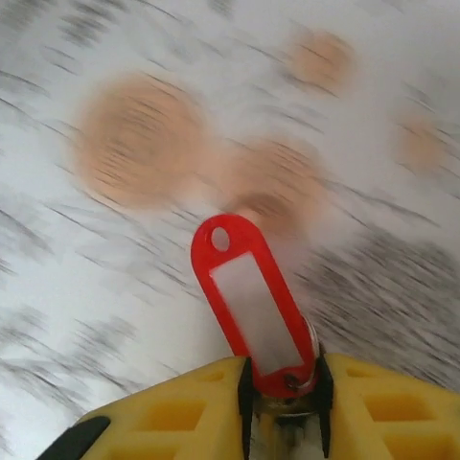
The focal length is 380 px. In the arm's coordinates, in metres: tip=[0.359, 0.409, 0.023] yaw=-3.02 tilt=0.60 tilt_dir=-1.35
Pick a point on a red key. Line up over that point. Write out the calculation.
Red key: at (254, 307)
Spot straight below the gripper: (285, 372)
Offset right in the picture ≈ -0.007 m
Offset up in the picture ≈ 0.017 m
Picture right, in the arm's axes = (cos(yaw), sin(yaw)) = (cos(-3.02), sin(-3.02)) = (-0.993, -0.121)
Picture up, in the arm's axes = (-sin(yaw), cos(yaw)) = (0.121, -0.993)
Move = offset right × picture right + offset up × picture up = -0.007 × (-0.993, -0.121) + 0.017 × (0.121, -0.993) = (0.009, -0.016) m
Target = tip + move = (0.359, 0.409) + (0.009, -0.016) = (0.368, 0.393) m
Length of the move = √(0.009² + (-0.016)²) = 0.018 m
Lined up before the move (within 0.02 m)? 0.018 < 0.02, so yes
